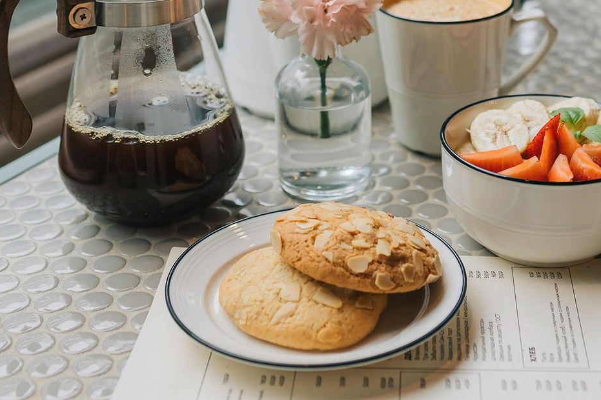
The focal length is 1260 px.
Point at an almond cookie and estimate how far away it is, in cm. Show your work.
Location: (356, 248)
Endpoints: (272, 229), (441, 266)
Apparent span = √((441 - 272)² + (266 - 229)²) = 173 px
True span ≈ 9.3 cm
Distance = focal length · true span / apparent span = 1260 · 9.3 / 173 = 67.7 cm
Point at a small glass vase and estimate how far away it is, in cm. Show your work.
Location: (323, 128)
Endpoints: (321, 62), (325, 200)
Apparent span = √((325 - 321)² + (200 - 62)²) = 138 px
True span ≈ 8.9 cm
Distance = focal length · true span / apparent span = 1260 · 8.9 / 138 = 81.3 cm
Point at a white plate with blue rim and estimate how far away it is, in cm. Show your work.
Location: (253, 351)
Endpoints: (164, 290), (453, 316)
Apparent span = √((453 - 164)² + (316 - 290)²) = 290 px
True span ≈ 15.8 cm
Distance = focal length · true span / apparent span = 1260 · 15.8 / 290 = 68.6 cm
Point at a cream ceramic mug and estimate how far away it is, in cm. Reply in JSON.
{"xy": [447, 53], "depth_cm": 84.1}
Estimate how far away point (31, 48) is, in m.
1.031
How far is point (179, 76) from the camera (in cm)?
77.0
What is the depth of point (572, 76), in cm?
99.7
